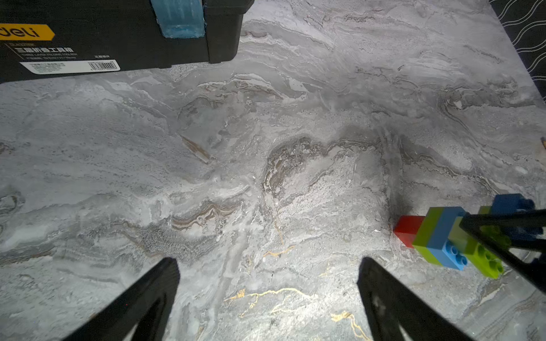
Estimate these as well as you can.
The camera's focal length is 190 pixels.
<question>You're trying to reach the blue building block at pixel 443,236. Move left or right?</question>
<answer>right</answer>
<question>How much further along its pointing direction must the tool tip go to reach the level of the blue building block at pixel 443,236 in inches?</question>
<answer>approx. 4.0 inches</answer>
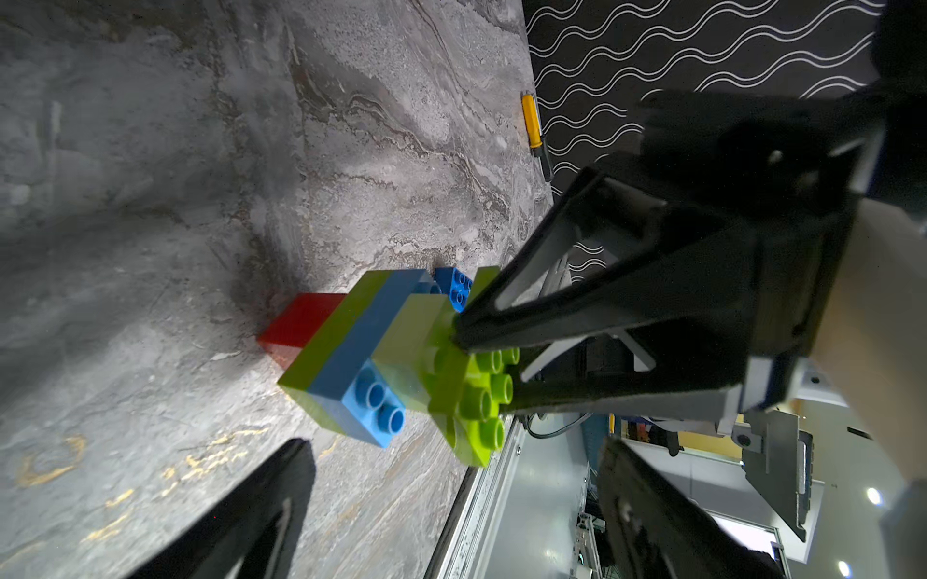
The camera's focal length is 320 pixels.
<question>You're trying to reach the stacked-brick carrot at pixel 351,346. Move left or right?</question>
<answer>left</answer>
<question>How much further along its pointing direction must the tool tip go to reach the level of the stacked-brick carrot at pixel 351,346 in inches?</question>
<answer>approx. 1.5 inches</answer>
